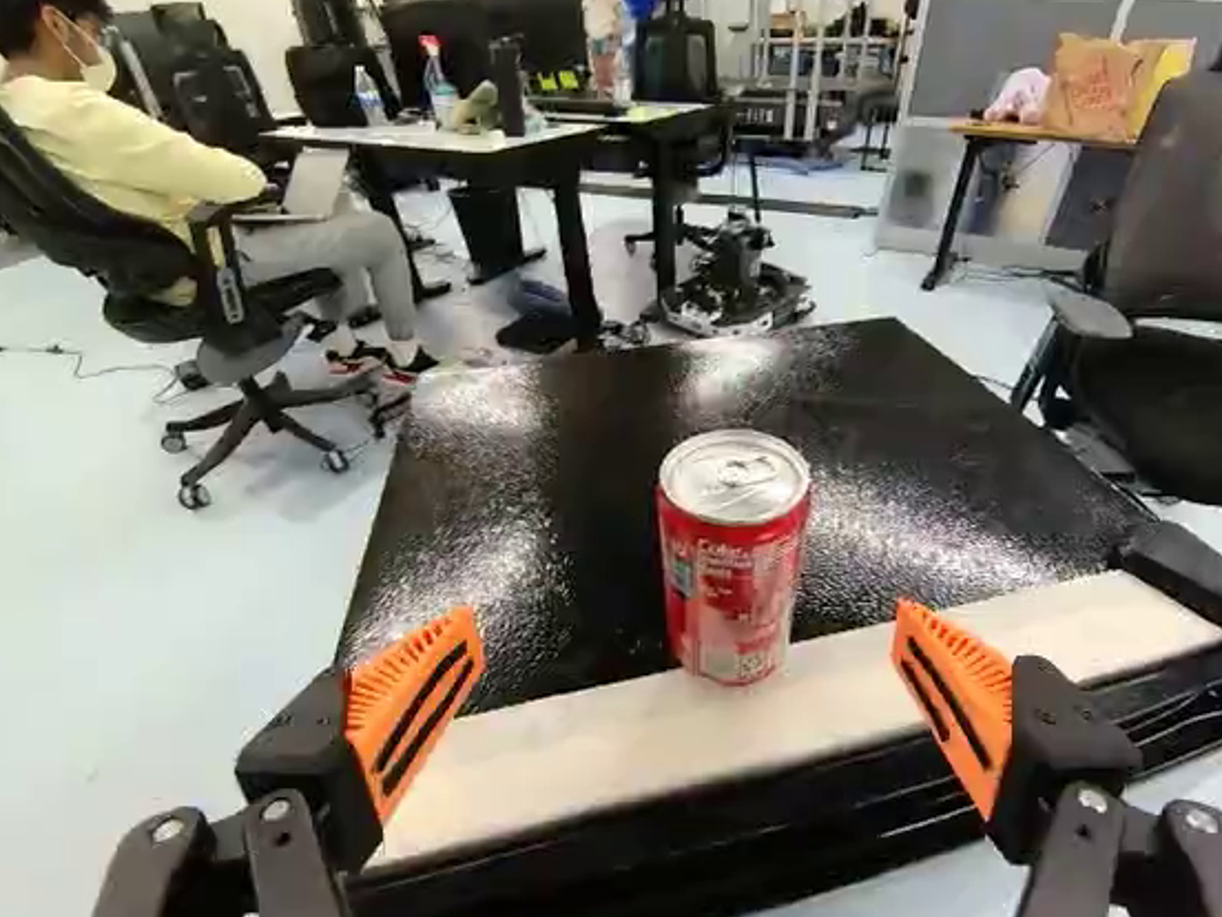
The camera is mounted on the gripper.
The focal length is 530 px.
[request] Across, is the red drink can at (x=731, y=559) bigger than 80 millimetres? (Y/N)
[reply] N.
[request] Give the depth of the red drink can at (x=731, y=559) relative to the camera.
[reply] 183 millimetres.
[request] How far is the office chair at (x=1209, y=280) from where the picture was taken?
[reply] 1088 millimetres.
